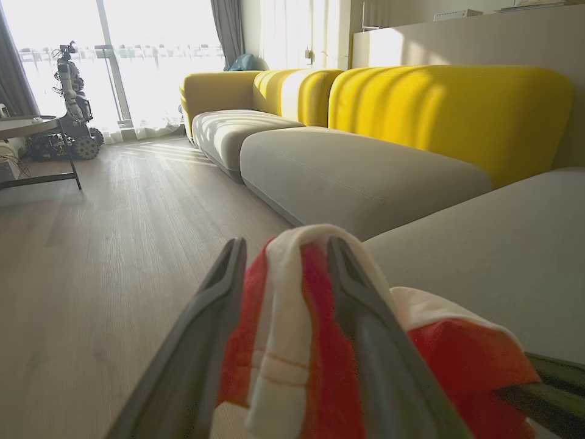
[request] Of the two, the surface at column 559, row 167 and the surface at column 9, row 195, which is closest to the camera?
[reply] The surface at column 559, row 167
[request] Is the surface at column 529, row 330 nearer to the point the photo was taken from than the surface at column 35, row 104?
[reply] Yep
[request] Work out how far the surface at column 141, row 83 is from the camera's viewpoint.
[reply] Approx. 3.19 metres
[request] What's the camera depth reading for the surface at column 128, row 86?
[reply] Approx. 3.15 metres
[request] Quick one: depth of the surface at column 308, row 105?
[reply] Approx. 1.95 metres
